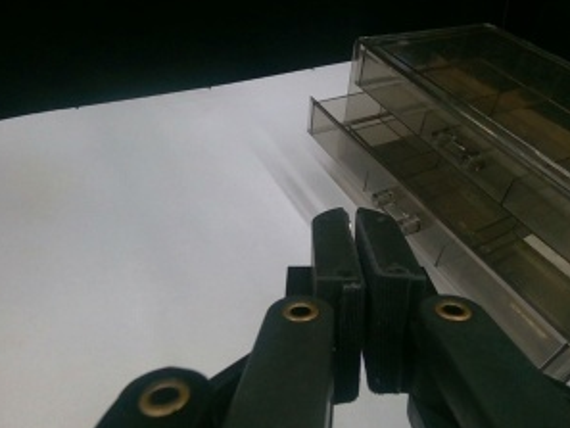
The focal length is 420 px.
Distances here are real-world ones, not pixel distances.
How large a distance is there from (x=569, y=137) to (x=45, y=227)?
1.164 feet

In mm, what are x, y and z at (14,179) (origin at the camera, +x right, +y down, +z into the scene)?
(-203, -26, 321)

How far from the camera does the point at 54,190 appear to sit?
0.315m

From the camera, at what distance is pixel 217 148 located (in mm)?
367

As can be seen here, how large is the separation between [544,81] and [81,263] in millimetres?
348

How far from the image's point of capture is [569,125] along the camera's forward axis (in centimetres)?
27.6

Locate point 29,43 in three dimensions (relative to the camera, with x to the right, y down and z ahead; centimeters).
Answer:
(-46.4, -31.1, 78.0)

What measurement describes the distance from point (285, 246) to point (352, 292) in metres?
0.220

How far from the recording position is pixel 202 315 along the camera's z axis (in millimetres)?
248

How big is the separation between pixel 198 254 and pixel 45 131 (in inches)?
7.74

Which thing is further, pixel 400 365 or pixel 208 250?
pixel 208 250

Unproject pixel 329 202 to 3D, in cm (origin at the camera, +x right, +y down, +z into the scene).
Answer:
(3.5, -0.9, 32.5)

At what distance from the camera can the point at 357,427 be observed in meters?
0.204

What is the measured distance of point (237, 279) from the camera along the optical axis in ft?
0.879

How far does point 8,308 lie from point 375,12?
1278 millimetres

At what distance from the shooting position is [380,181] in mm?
257

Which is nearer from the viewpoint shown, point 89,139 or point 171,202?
point 171,202

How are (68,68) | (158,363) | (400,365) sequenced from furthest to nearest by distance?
(68,68) > (158,363) > (400,365)

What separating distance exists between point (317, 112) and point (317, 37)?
1017 mm

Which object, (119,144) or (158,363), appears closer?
(158,363)

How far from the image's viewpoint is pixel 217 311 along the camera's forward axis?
0.250 meters

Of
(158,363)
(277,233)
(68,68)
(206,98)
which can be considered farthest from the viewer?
(68,68)

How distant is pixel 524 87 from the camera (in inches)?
12.17
